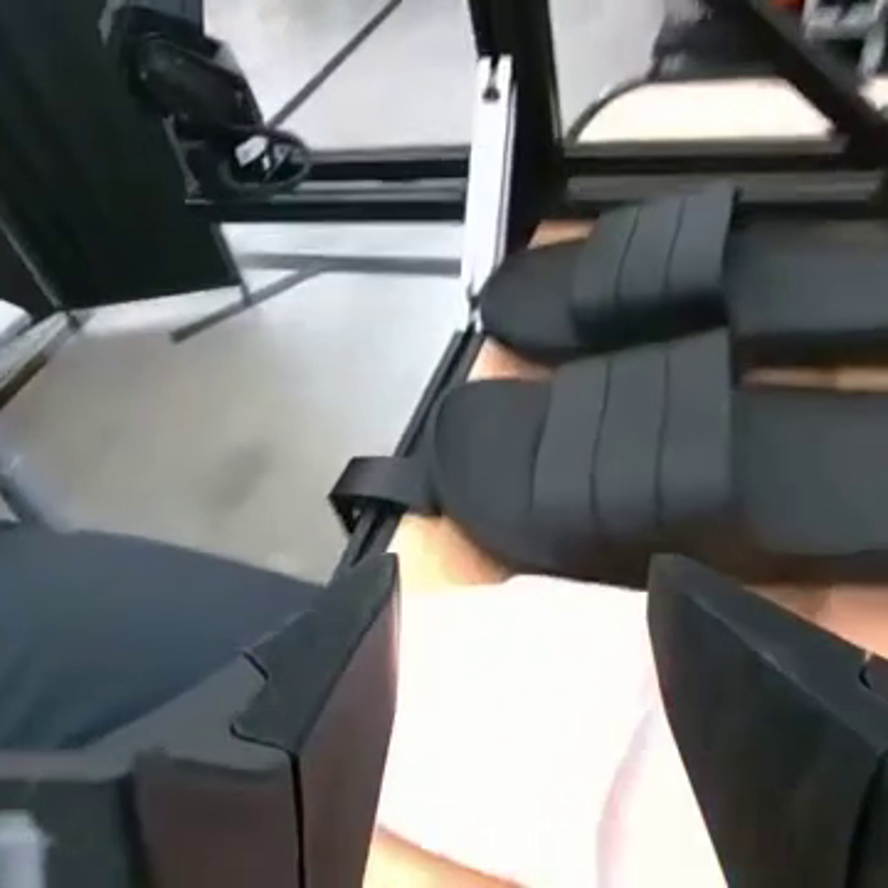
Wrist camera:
Would a small rightward shift of the gripper, as seen by the wrist camera, take it away from or toward the black slide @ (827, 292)?
Toward.
Assuming x increases rightward, does the black slide have a smaller x-coordinate than the image's centre pixel?
No.
